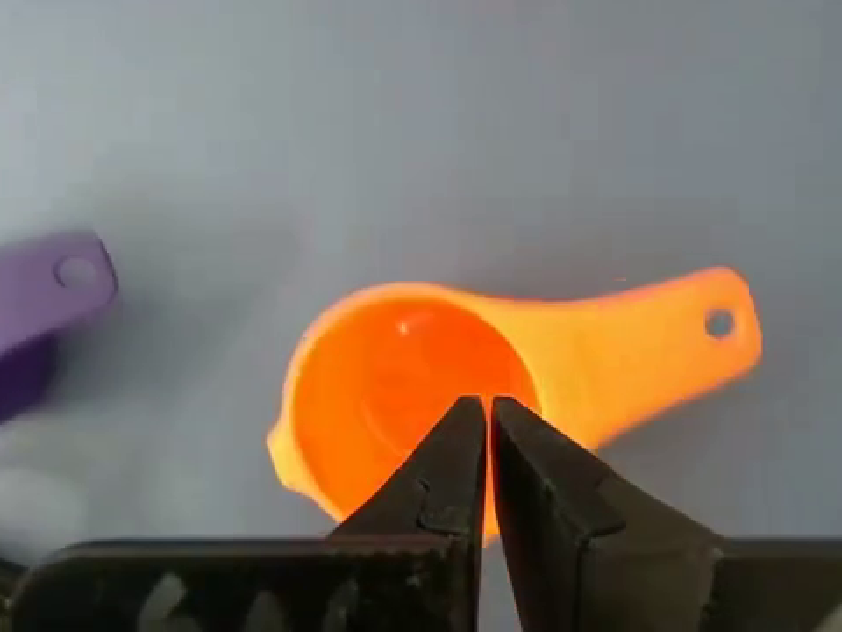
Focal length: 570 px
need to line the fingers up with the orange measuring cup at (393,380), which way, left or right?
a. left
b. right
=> a
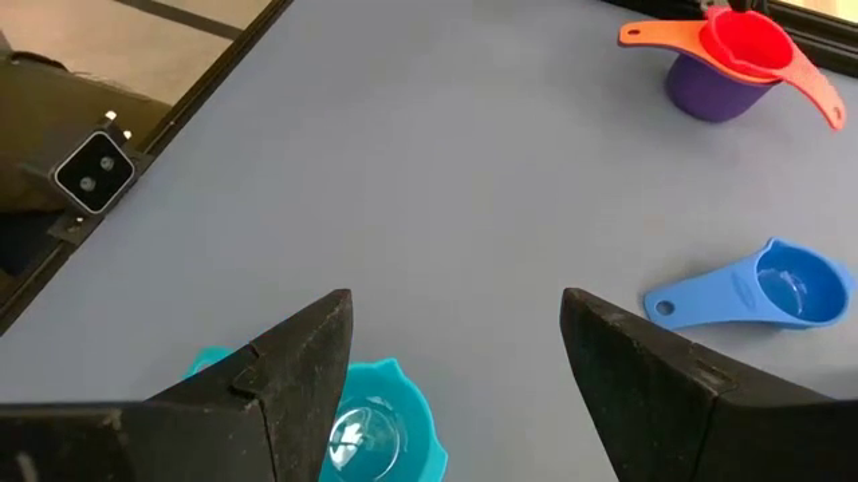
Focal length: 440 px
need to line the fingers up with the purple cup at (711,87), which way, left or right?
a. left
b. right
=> b
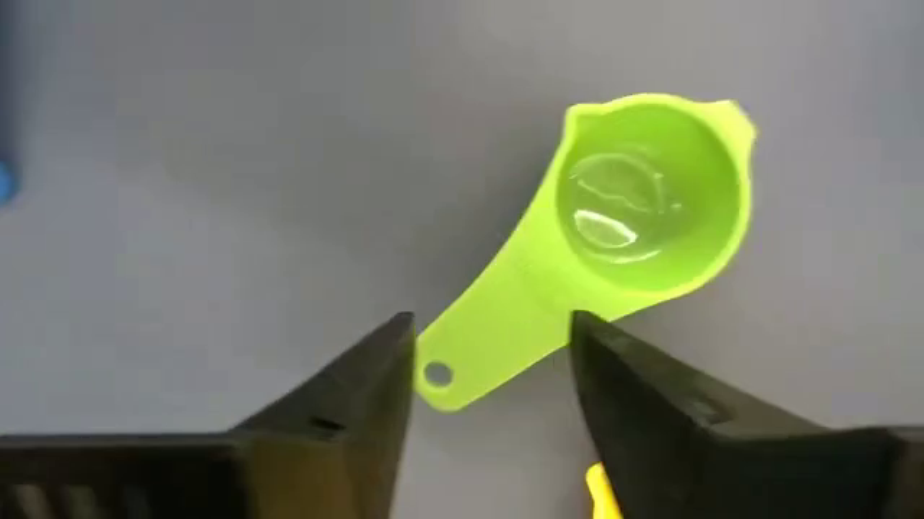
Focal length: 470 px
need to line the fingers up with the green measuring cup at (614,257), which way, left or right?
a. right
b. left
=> a
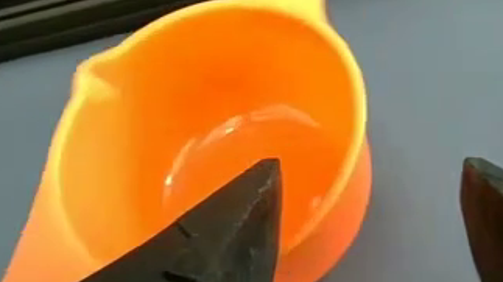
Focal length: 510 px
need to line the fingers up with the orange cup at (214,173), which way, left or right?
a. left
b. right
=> a
